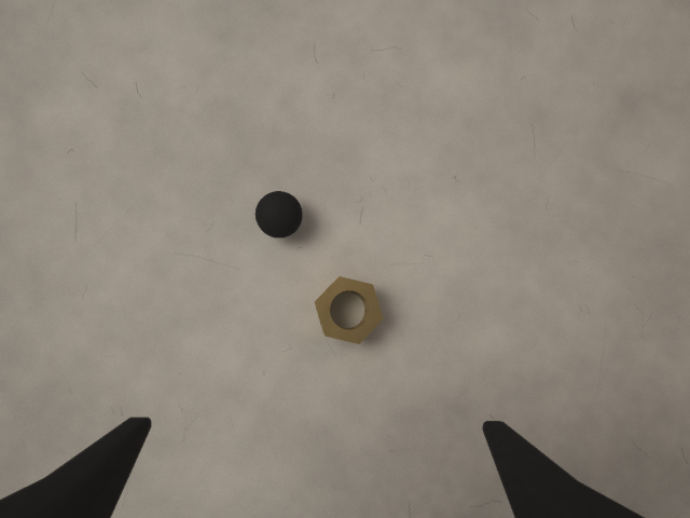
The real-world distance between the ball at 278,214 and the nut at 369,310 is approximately 68 mm.
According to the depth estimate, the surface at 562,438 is 270 mm from the camera.
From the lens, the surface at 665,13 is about 304 mm away.
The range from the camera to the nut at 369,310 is 251 mm.
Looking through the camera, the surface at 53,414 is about 249 mm away.
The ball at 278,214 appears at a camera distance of 245 mm.
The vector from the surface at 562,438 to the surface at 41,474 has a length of 279 mm.
